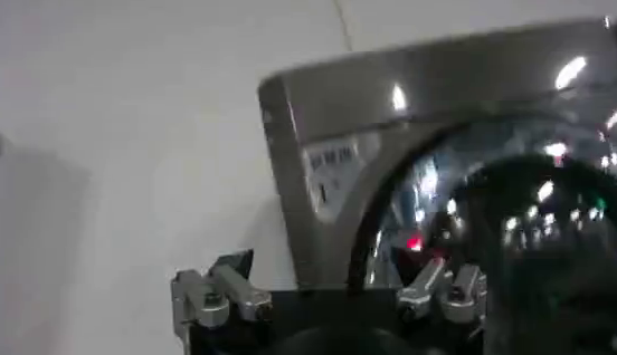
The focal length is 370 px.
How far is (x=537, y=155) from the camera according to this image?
21.47 inches

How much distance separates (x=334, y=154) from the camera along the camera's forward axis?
0.558 metres

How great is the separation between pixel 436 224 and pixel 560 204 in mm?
210

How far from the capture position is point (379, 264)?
1.645ft

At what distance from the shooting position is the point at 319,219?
0.541 meters

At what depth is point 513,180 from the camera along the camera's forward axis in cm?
56.4

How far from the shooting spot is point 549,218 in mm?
566

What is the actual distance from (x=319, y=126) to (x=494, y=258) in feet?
1.086

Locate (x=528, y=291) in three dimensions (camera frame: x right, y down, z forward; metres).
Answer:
(0.324, 0.169, 0.548)

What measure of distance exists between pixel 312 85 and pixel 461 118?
237mm

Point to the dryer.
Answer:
(420,85)

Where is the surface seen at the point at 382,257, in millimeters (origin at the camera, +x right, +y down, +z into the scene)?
(101, 108, 504)

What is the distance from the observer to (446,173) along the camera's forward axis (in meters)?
0.530

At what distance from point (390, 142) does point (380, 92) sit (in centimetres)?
8.3

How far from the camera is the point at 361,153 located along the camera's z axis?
0.560 meters
